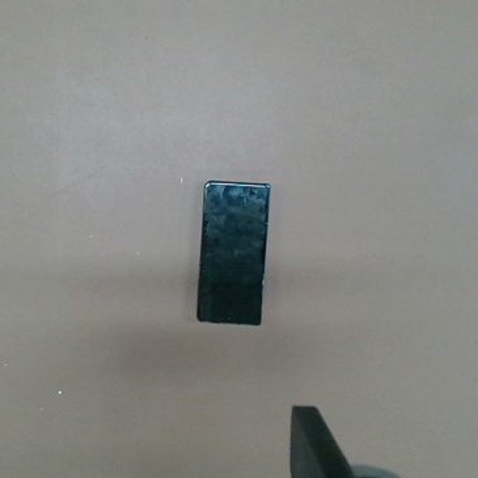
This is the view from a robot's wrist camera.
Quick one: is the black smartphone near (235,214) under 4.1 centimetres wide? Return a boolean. false
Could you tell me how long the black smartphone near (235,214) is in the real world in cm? approximately 15.6 centimetres
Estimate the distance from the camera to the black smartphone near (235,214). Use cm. approximately 55.8 centimetres
